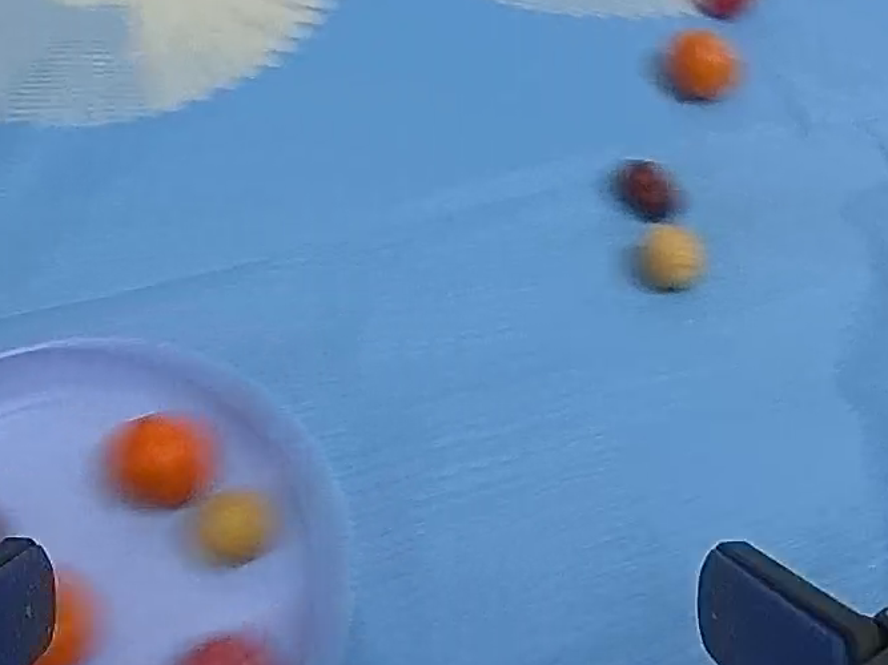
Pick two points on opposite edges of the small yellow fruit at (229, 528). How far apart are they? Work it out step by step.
Actual size ≈ 2.8 cm
Edge pixels: (195, 528), (276, 528)
Size in pixels = 276 - 195 = 81 px
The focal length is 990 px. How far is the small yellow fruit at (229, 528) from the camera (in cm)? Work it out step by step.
Depth = focal length × actual size / size in pixels = 990 × 2.8 / 81 = 34.2 cm
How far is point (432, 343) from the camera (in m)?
0.402
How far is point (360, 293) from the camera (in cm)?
42.0
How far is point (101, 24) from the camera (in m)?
0.531
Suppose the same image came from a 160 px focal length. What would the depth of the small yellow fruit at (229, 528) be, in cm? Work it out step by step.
Depth = focal length × actual size / size in pixels = 160 × 2.8 / 81 = 5.5 cm
